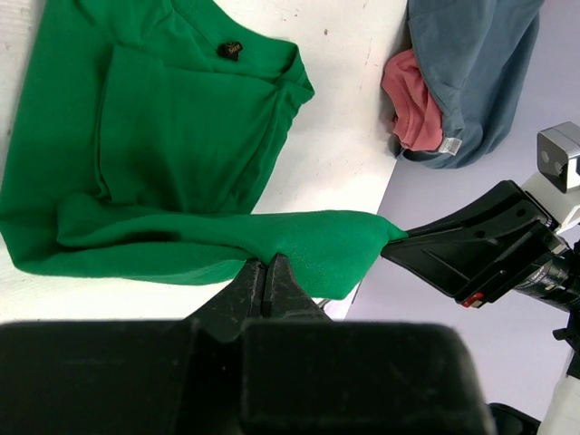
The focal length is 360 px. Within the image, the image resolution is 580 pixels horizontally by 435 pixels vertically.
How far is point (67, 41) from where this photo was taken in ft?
0.614

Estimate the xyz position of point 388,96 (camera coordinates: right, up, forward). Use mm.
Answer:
(166, 196, 559)

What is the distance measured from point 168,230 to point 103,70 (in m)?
0.106

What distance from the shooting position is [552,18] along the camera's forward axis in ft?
1.960

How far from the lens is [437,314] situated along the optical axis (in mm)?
838

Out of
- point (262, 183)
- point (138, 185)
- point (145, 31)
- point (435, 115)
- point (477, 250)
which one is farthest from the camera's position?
point (435, 115)

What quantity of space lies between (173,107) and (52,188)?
9.7 centimetres

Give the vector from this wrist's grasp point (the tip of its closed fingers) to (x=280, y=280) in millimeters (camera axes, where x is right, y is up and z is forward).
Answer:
(5, -1, -40)

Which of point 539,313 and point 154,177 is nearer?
point 154,177

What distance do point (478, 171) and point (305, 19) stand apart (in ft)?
1.777

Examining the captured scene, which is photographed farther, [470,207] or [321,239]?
[470,207]

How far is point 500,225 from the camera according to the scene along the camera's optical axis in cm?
28.2

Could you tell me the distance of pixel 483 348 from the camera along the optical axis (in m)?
0.780

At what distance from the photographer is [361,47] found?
1.411 feet

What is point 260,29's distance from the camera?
29.3 cm

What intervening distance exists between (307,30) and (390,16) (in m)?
0.177

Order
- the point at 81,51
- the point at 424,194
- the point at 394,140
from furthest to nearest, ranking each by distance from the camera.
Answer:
the point at 424,194 > the point at 394,140 > the point at 81,51

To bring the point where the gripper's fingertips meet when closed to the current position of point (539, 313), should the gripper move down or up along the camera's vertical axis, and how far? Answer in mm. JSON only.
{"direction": "down", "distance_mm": 166}

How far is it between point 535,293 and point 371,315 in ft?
2.181

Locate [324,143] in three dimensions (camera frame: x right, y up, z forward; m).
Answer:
(0.055, 0.101, 0.465)

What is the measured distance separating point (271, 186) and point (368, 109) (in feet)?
0.710

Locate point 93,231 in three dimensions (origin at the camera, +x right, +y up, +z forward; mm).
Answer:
(-118, -7, 221)

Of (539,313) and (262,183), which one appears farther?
(539,313)

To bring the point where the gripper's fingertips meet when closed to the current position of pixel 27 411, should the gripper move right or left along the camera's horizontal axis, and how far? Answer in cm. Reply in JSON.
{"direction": "left", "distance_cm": 1.6}

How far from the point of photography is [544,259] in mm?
278

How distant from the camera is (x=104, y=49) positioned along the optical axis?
0.667 feet

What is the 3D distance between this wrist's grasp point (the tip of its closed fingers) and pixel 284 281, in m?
0.042
